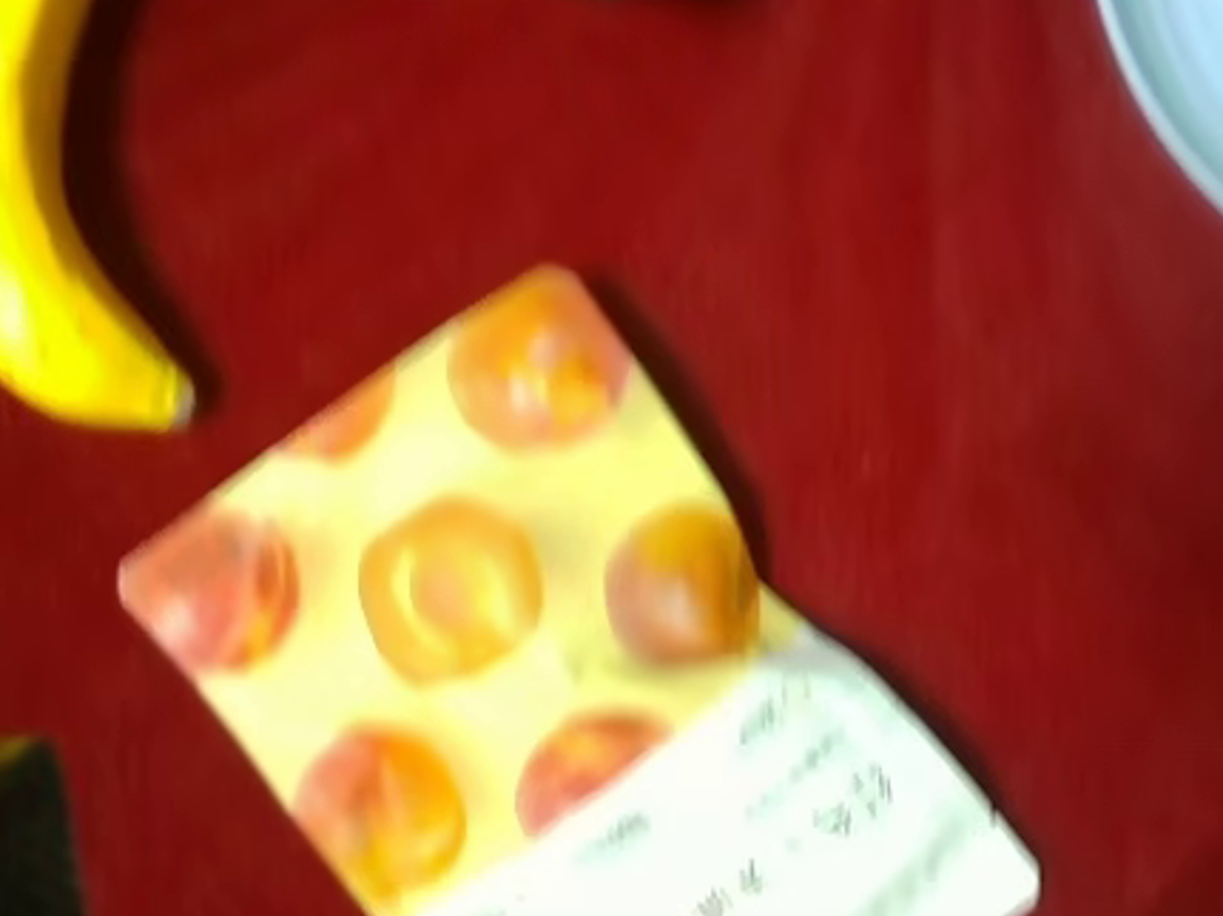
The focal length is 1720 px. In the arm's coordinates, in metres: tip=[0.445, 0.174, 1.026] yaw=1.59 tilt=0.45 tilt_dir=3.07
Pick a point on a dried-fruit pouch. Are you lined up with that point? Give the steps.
Dried-fruit pouch: pixel (479, 621)
Spot straight below the gripper: (700, 596)
Offset right in the picture ≈ -0.051 m
Offset up in the picture ≈ -0.005 m
Picture right, in the arm's axes = (cos(yaw), sin(yaw)) = (cos(1.59), sin(1.59)) = (-0.019, 1.000)
Picture up, in the arm's axes = (-sin(yaw), cos(yaw)) = (-1.000, -0.019)
Move = offset right * picture right + offset up * picture up = -0.051 * (-0.019, 1.000) + (-0.005) * (-1.000, -0.019) = (0.006, -0.051) m
New position = tip + move = (0.445, 0.174) + (0.006, -0.051) = (0.451, 0.123) m
Distance to move = sqrt(0.006^2 + (-0.051)^2) = 0.051 m
Lined up (within 0.02 m)? 0.051 >= 0.02, so no
